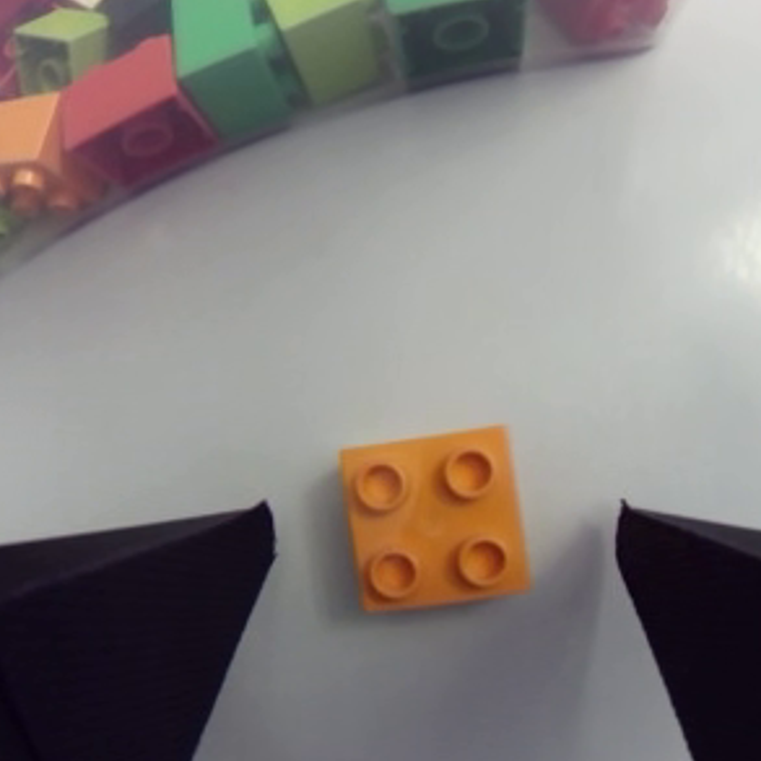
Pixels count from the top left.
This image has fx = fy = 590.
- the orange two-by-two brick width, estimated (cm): 3.1
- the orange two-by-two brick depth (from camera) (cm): 10.4
